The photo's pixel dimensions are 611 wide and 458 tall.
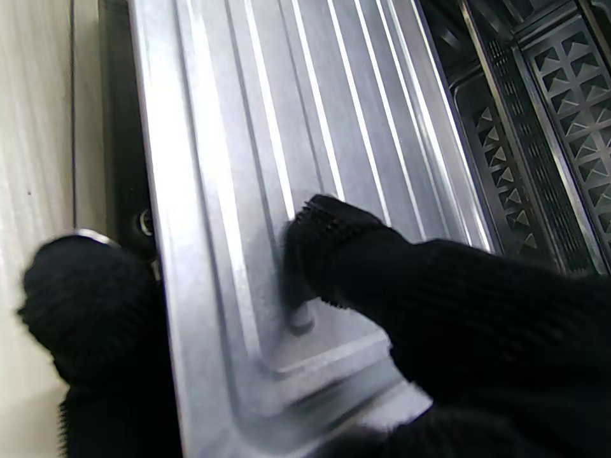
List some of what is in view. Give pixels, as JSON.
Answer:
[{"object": "tray", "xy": [316, 127]}]

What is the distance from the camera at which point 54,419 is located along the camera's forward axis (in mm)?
111

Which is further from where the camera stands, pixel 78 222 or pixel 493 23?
pixel 493 23

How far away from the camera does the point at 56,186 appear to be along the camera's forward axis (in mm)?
130

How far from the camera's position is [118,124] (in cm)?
14.8

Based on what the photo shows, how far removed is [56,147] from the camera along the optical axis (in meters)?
0.13

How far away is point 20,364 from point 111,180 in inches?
2.73

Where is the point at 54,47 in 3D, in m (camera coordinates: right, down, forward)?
(-0.100, -0.073, 0.144)

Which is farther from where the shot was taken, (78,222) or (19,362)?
(78,222)

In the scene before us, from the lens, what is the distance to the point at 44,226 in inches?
4.88

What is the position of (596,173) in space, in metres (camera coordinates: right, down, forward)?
(0.225, -0.043, 0.254)

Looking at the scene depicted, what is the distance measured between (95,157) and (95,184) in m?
0.01

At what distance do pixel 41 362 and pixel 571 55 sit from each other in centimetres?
38.0

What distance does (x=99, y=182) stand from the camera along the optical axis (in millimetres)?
139

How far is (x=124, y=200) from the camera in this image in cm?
13.8

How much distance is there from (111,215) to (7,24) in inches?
3.21

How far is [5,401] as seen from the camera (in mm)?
105
